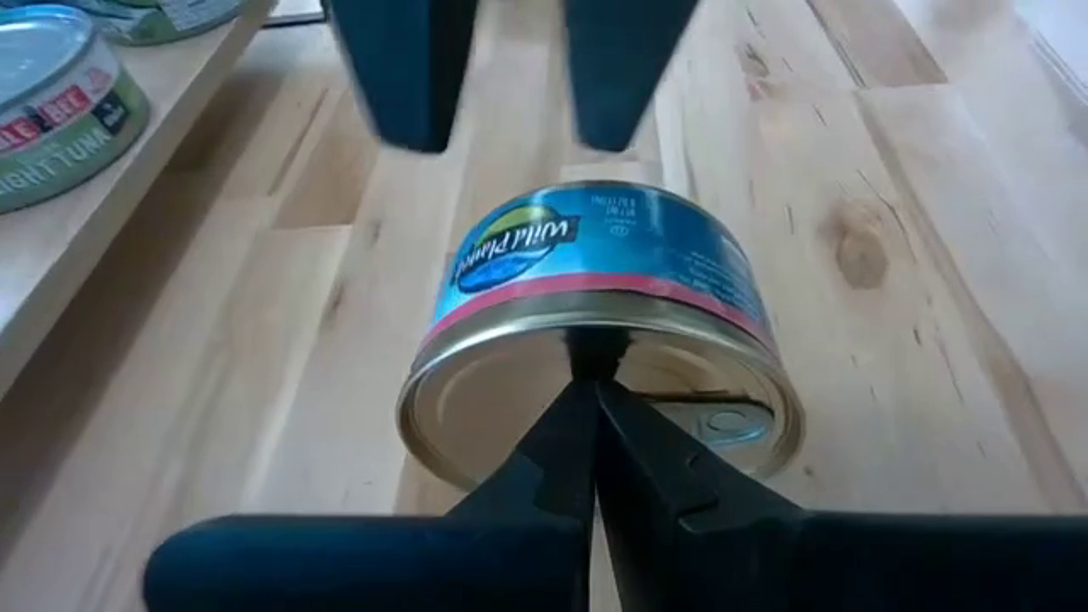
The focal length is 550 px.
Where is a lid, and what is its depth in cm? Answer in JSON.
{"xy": [493, 374], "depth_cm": 10.1}
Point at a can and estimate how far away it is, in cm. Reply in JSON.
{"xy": [599, 254], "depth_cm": 9.7}
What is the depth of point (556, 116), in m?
0.264
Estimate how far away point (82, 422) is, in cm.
18.9
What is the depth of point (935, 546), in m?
0.035
